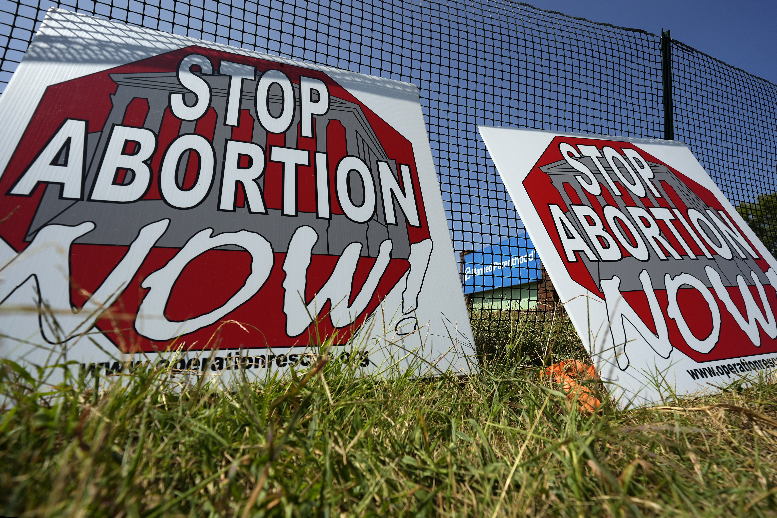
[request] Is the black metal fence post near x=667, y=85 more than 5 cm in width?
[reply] No
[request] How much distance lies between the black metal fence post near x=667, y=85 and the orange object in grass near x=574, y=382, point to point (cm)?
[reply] 159.0
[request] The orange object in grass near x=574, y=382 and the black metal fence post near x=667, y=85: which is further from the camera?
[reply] black metal fence post
